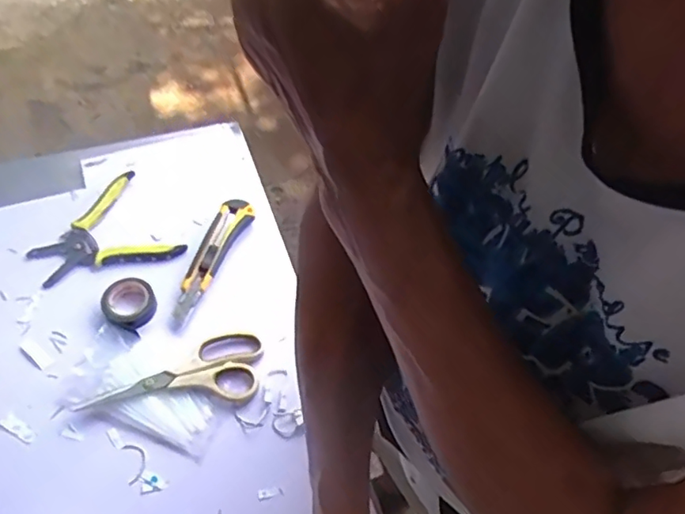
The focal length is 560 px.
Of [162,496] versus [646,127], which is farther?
[162,496]

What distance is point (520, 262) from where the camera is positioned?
0.265m

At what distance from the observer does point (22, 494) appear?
1.668ft

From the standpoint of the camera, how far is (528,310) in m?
0.281

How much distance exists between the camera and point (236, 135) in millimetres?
793

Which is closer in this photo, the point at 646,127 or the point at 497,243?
the point at 646,127

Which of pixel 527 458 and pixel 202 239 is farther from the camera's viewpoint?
pixel 202 239

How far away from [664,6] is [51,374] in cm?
60.4

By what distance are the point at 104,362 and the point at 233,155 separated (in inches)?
13.21

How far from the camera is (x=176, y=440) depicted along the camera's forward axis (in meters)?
0.543

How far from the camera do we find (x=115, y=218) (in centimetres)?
67.7

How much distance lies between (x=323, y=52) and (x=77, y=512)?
485 millimetres

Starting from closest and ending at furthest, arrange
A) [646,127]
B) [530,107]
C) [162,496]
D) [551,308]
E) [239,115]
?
[646,127], [530,107], [551,308], [162,496], [239,115]

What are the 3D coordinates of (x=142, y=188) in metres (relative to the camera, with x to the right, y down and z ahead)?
(-0.255, -0.087, 0.711)

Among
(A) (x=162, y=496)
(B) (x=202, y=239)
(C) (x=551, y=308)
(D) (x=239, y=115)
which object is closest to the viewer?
(C) (x=551, y=308)

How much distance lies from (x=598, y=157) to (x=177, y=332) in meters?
0.501

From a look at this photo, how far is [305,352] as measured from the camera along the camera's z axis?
1.268ft

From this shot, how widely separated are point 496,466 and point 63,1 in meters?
2.370

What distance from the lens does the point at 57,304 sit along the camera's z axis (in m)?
0.616

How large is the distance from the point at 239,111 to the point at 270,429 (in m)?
1.600

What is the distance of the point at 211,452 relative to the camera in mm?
537

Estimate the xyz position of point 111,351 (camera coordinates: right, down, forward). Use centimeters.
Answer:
(-24.3, 9.9, 58.4)

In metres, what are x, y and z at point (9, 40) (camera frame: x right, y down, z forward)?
(-1.231, -0.800, 2.059)
